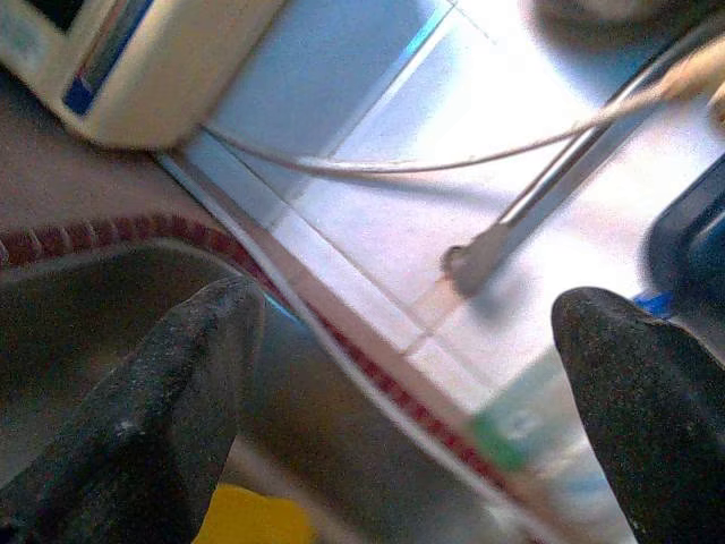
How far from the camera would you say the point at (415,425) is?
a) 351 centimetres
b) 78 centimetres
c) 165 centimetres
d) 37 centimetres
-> d) 37 centimetres
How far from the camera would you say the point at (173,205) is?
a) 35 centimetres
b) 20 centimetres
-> a) 35 centimetres
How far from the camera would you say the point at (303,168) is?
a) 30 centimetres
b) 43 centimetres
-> b) 43 centimetres
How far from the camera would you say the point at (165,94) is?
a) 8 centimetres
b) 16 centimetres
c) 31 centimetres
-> c) 31 centimetres
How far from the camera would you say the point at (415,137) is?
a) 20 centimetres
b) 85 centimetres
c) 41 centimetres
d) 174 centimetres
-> c) 41 centimetres
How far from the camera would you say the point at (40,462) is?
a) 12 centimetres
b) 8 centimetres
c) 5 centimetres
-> c) 5 centimetres
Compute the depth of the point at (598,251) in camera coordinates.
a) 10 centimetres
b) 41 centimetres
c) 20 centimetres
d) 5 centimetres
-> b) 41 centimetres
